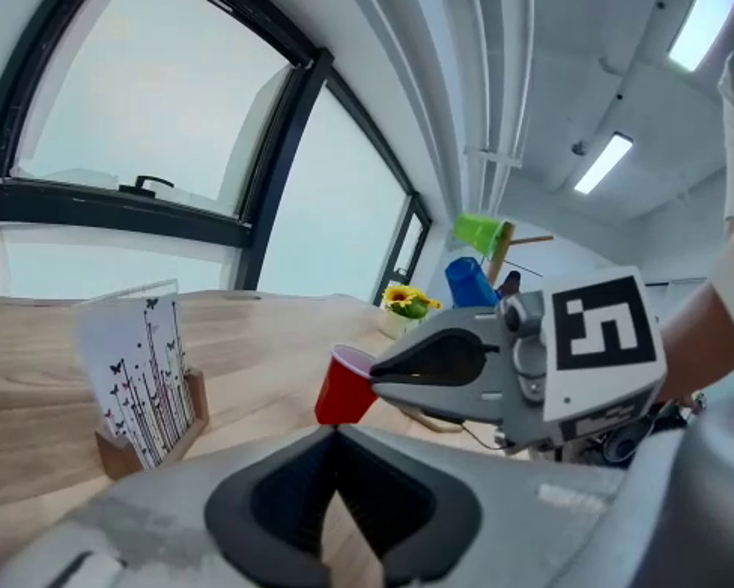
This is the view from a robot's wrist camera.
> distance camera point (430,421)
A rough figure will do.
Approx. 32 centimeters
> Point (430,421) from point (406,271), distance? A rough figure will do.
Approx. 283 centimeters
> Compute the norm of the vector from point (304,319) to point (372,435). A rough figure will do.
Approx. 51 centimeters
> In this photo, does point (427,200) lie less than 500 centimeters from the point the shot was taken from? Write 1 for yes and 0 for no.
1
> Estimate how far from the lens point (372,435) is. A rough figure will do.
Approx. 9 centimeters
> Let me check the distance from point (310,435) to point (525,194). A rough figure will do.
Approx. 438 centimeters
